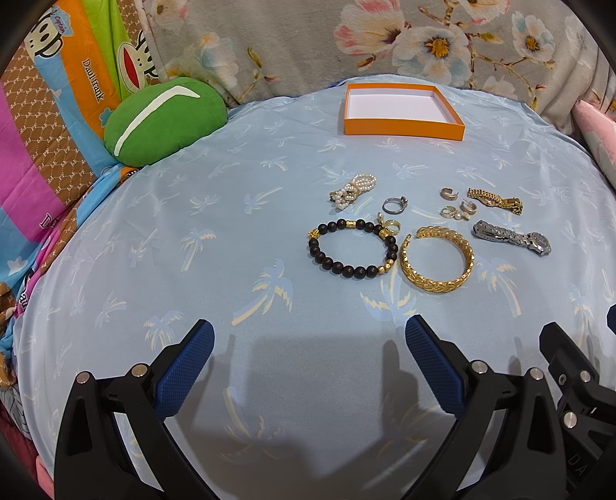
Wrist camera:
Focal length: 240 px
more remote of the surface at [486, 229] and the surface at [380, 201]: the surface at [380, 201]
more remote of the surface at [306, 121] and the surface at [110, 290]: the surface at [306, 121]
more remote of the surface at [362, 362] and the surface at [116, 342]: the surface at [116, 342]
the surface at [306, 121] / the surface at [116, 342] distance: 18.0 inches
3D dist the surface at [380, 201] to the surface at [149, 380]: 8.6 inches
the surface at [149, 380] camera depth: 2.3 inches
